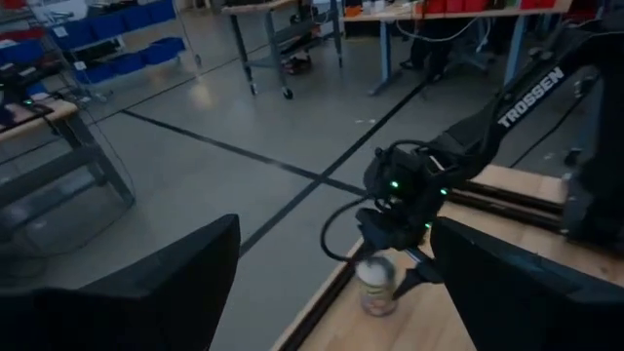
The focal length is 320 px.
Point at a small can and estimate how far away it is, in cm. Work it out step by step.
Pixel: (375, 271)
Opposite edges: (375, 256), (377, 316)
Size in pixels = √((377 − 375)² + (316 − 256)²) = 60 px
True size ≈ 10.8 cm
Depth = focal length × true size / size in pixels = 320 × 10.8 / 60 = 57.6 cm
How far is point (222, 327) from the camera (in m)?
1.560
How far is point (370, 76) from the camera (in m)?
3.961
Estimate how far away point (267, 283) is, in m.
1.729
